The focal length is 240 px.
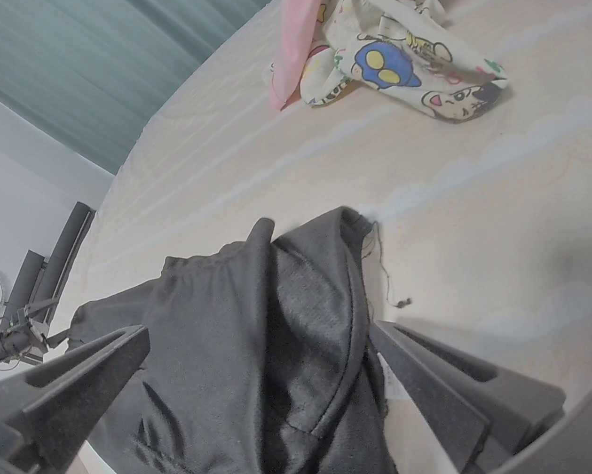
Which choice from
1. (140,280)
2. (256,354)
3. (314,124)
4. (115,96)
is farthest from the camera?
(115,96)

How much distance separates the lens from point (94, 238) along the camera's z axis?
2.259 feet

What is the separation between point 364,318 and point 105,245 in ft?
2.230

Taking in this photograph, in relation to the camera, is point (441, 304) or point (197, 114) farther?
point (197, 114)

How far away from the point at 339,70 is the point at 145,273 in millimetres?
334

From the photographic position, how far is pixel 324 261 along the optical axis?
11.8 cm

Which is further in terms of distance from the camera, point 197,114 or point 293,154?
point 197,114

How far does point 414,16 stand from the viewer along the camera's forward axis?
0.360 ft

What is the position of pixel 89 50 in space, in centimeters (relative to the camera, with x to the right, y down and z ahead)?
(-135.4, -124.3, 96.5)

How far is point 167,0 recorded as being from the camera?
2.761 ft

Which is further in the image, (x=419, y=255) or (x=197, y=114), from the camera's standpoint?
(x=197, y=114)

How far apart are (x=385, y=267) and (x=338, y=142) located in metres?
0.102

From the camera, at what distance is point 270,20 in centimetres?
51.4

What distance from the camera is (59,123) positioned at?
4.643 feet

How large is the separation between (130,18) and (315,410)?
1.835 metres

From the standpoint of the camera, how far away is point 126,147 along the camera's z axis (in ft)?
5.875

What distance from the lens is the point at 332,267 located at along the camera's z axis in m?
0.115

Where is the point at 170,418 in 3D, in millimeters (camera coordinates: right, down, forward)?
(-85, 137, 143)

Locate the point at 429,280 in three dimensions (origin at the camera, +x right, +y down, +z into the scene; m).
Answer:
(0.062, 0.021, 0.109)

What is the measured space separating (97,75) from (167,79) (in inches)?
22.58

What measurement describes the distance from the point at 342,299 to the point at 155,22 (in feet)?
5.665

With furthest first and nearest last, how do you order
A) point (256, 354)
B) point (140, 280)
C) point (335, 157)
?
point (140, 280) > point (335, 157) > point (256, 354)

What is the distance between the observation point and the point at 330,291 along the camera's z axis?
11.4 cm
